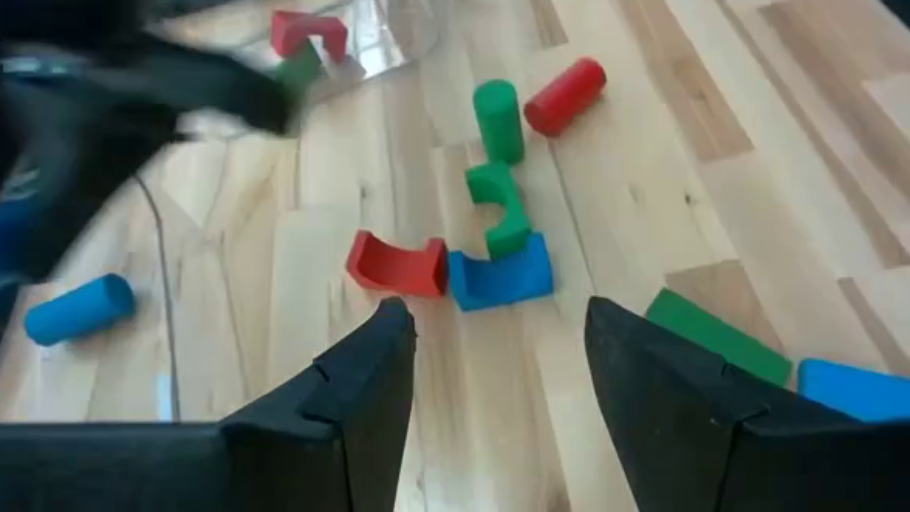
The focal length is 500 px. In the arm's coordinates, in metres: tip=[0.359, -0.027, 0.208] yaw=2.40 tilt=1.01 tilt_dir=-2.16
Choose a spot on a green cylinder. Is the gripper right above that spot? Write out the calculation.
Green cylinder: at (496, 96)
Going straight down, the gripper lands at: (559, 493)
Offset right in the picture ≈ -0.009 m
Offset up in the picture ≈ 0.224 m
Picture right, in the arm's axes = (cos(yaw), sin(yaw)) = (cos(2.40), sin(2.40)) = (-0.737, 0.675)
Picture up, in the arm's axes = (-sin(yaw), cos(yaw)) = (-0.675, -0.737)
Move = offset right × picture right + offset up × picture up = -0.009 × (-0.737, 0.675) + 0.224 × (-0.675, -0.737) = (-0.145, -0.171) m
New position = tip + move = (0.359, -0.027) + (-0.145, -0.171) = (0.214, -0.198) m
Length of the move = √((-0.145)² + (-0.171)²) = 0.224 m
Lined up (within 0.02 m)? 0.224 ≥ 0.02, so no
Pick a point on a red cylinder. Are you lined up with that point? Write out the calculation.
Red cylinder: at (570, 93)
Going straight down, the gripper lands at: (559, 493)
Offset right in the picture ≈ 0.042 m
Offset up in the picture ≈ 0.256 m
Picture right, in the arm's axes = (cos(yaw), sin(yaw)) = (cos(2.40), sin(2.40)) = (-0.737, 0.675)
Picture up, in the arm's axes = (-sin(yaw), cos(yaw)) = (-0.675, -0.737)
Move = offset right × picture right + offset up × picture up = 0.042 × (-0.737, 0.675) + 0.256 × (-0.675, -0.737) = (-0.204, -0.160) m
New position = tip + move = (0.359, -0.027) + (-0.204, -0.160) = (0.155, -0.187) m
Length of the move = √((-0.204)² + (-0.160)²) = 0.259 m
Lined up (within 0.02 m)? 0.259 ≥ 0.02, so no
